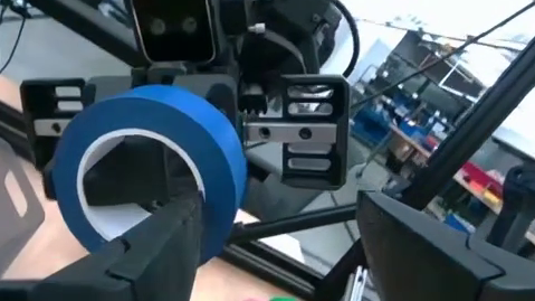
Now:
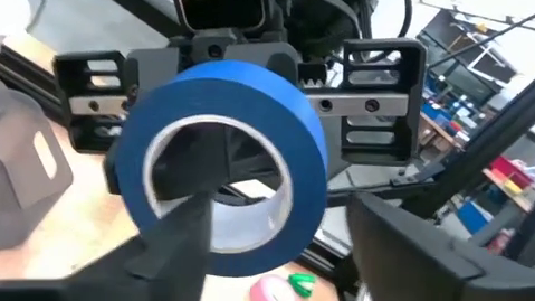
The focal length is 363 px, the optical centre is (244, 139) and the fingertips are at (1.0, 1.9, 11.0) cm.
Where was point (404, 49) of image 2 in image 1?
[332, 84]
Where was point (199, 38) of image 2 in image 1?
[154, 69]
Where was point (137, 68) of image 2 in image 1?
[95, 93]
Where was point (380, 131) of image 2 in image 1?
[316, 158]
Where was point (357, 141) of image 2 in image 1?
[297, 167]
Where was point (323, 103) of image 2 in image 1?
[263, 130]
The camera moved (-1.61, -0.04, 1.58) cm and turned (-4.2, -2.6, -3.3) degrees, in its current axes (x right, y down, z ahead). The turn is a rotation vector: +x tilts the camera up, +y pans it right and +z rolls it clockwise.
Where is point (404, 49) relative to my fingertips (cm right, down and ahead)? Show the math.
Match in image 1: (332, 84)
Lens distortion: small
Without the rotation = (332, 84) rotated by (4.2, 2.6, 3.3) degrees = (355, 61)
Shift in x = 355 - 404 = -49 px
Pixels from centre = 355 - 244 = 111 px
Depth = (focal length * move right - pixels from centre * move ahead) / shift = (363 * (-1.61) - 111 * 1.58) / (-49) = (-584.43 - 175.38) / (-49) = -759.81 / (-49) = 15.5 cm
Right of the camera = (x - centre x) * depth / focal length = (404 - 244) * 15.5 / 363 = 6.8 cm
Down from the camera = (y - centre y) * depth / focal length = (49 - 139) * 15.5 / 363 = -3.8 cm
Offset = (right, down, depth) - fingertips = (6.8, -3.8, 15.5) - (1.0, 1.9, 11.0) = (5.8, -5.7, 4.5) cm
Between the fingers? no
